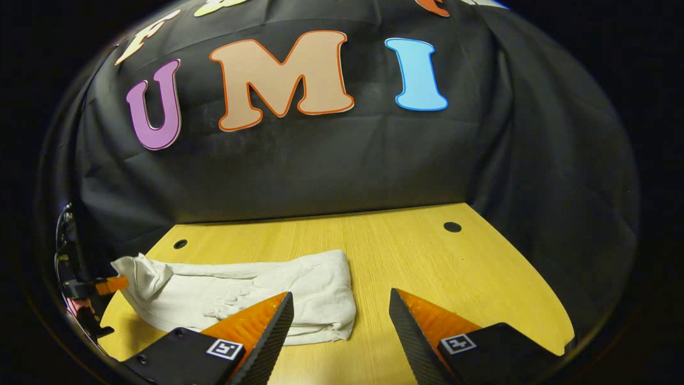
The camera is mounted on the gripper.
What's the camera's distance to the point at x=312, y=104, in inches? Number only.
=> 18.3
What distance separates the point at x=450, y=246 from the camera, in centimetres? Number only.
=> 44.1
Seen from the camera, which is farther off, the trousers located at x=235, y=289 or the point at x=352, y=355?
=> trousers located at x=235, y=289
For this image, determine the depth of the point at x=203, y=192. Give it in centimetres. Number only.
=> 52.1
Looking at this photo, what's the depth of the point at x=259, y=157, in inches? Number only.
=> 19.8
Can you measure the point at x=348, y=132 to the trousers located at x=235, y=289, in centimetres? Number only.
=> 49.0
